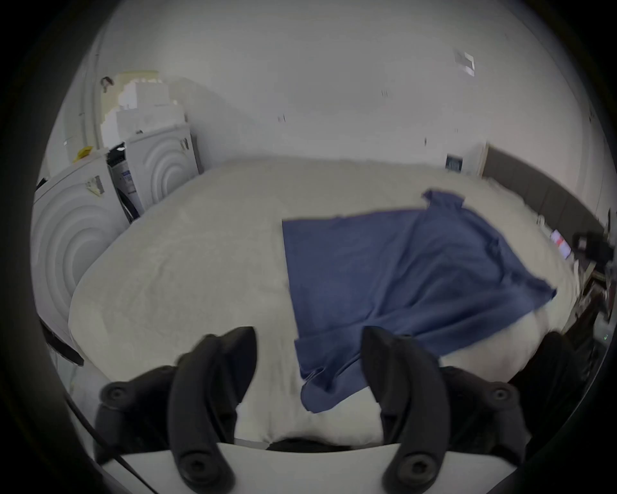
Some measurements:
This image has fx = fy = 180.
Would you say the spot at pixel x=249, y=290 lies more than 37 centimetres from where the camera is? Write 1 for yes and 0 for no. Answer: 0
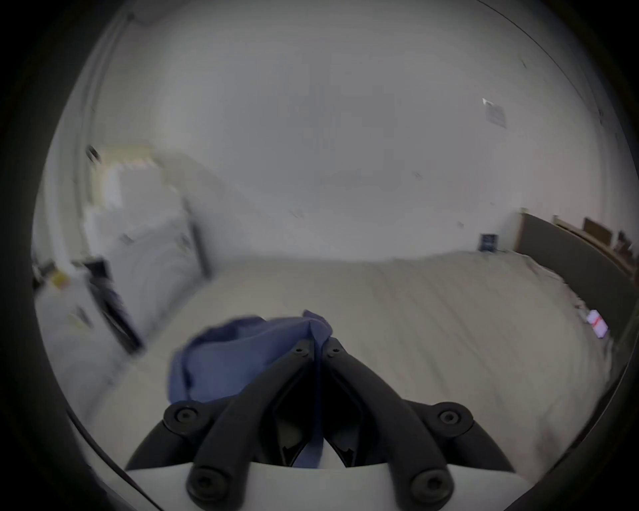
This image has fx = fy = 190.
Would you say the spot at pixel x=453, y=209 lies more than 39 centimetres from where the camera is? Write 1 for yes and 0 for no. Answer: 1
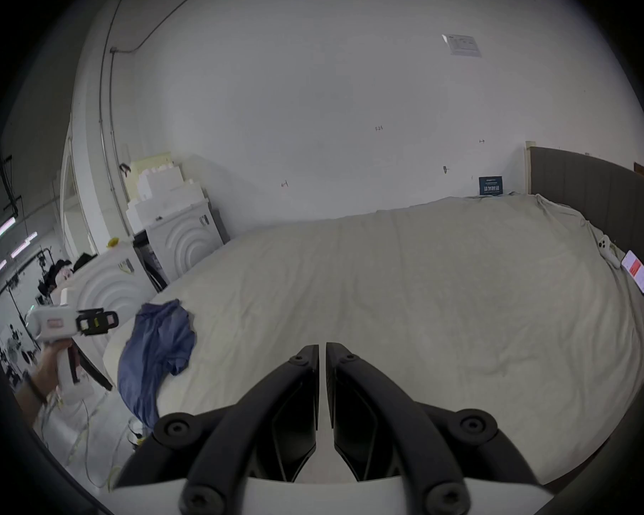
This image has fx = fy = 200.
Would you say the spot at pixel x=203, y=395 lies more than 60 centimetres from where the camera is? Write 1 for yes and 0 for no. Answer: 0
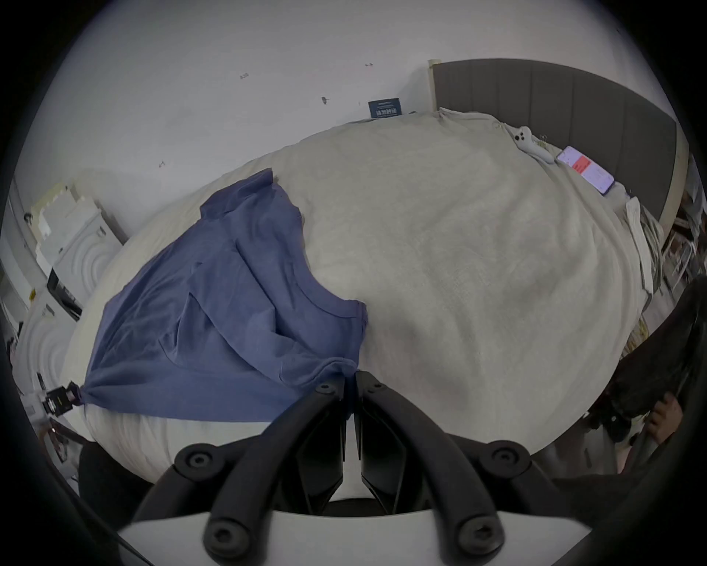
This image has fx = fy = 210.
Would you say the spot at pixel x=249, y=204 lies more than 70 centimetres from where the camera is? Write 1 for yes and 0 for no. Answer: 0
